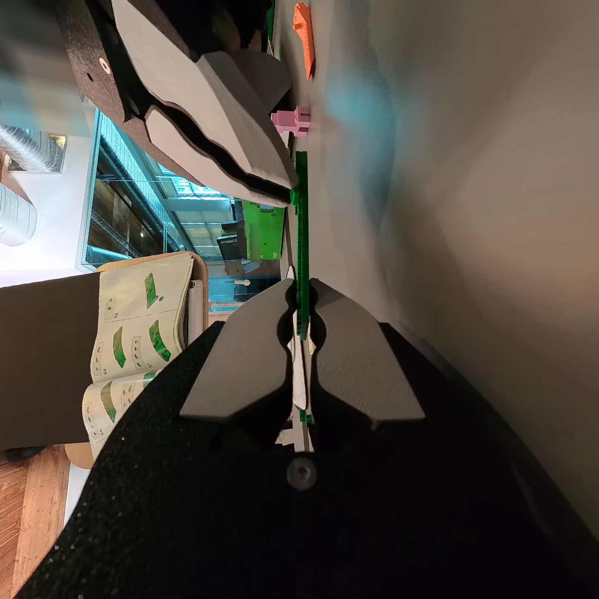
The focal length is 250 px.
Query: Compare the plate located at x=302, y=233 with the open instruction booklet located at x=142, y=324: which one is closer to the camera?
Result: The plate.
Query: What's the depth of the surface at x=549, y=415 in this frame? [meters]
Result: 0.058 meters.
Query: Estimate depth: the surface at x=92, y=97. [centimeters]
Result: 14.5 centimeters.
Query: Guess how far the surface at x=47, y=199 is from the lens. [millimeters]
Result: 2556 millimeters.
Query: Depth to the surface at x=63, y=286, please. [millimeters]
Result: 472 millimeters.
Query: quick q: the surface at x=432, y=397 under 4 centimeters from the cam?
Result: No.
